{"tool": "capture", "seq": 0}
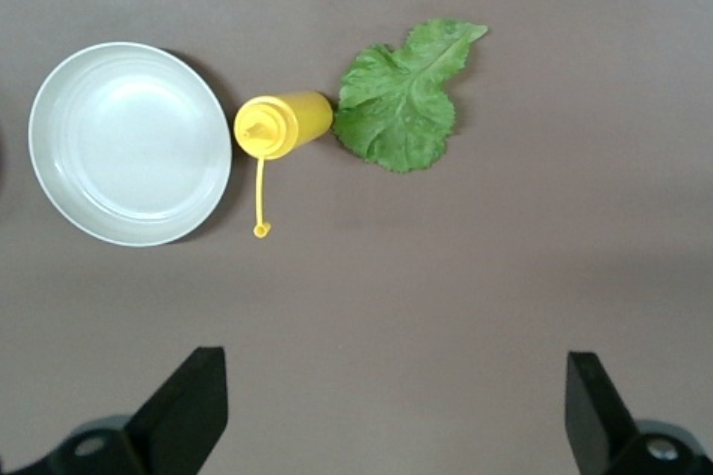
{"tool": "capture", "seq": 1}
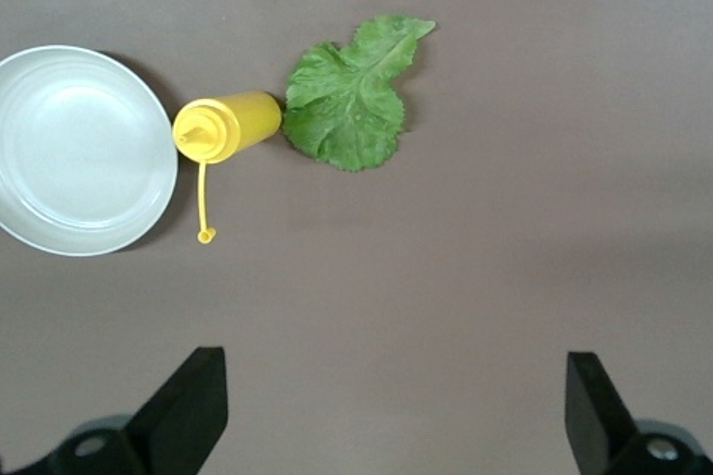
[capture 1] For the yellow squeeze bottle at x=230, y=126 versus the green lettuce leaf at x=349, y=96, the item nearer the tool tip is the yellow squeeze bottle.
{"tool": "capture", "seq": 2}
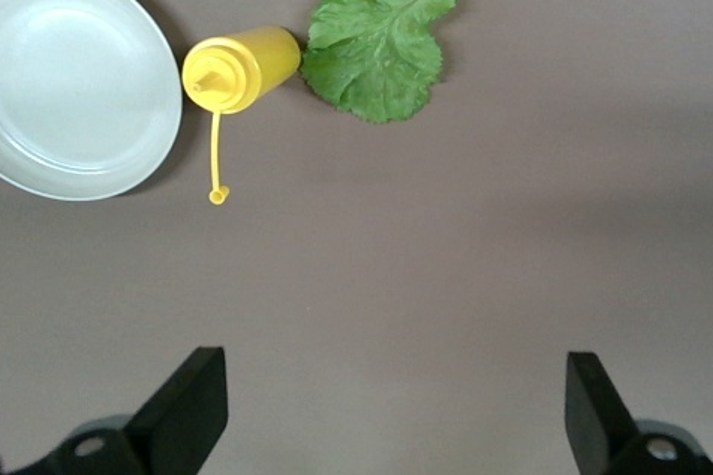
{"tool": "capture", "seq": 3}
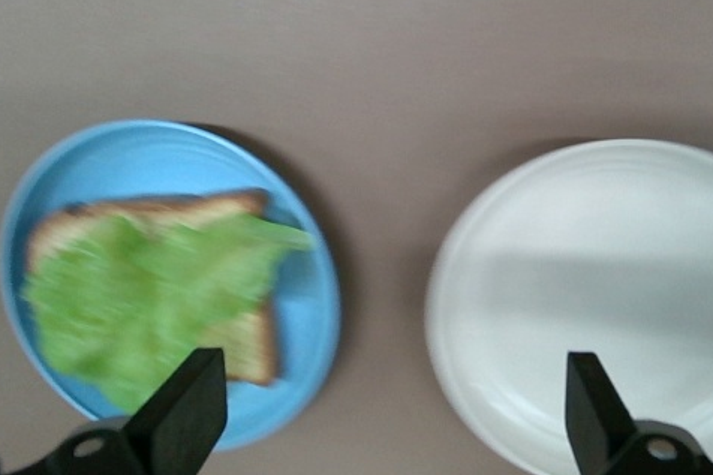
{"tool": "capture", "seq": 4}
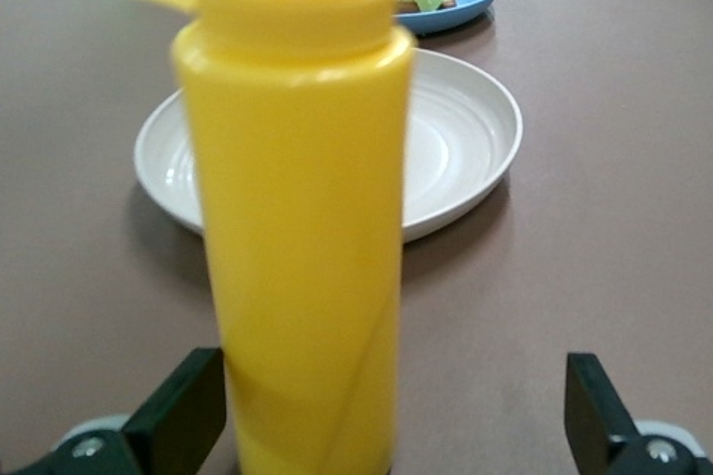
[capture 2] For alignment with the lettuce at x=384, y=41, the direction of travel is left.
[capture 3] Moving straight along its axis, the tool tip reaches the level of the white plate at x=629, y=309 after 15 cm.
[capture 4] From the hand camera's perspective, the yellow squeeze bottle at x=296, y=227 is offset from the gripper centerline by 5 cm up.
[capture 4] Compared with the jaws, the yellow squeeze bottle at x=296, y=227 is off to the left.
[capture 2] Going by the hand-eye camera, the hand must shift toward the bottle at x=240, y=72 up.
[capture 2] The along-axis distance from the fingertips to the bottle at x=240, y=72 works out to 20 cm.
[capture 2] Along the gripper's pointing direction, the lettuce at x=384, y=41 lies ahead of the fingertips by 33 cm.
